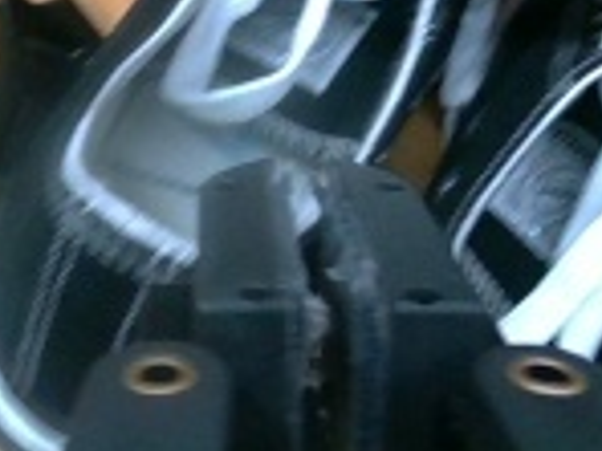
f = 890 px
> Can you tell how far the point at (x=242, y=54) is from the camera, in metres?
0.196
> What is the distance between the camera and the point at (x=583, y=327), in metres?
0.166
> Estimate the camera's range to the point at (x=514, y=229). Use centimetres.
18.0
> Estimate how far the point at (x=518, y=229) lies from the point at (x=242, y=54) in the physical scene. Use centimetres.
7.0
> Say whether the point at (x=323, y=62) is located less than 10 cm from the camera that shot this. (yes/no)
no
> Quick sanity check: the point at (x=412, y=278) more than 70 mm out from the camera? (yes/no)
yes
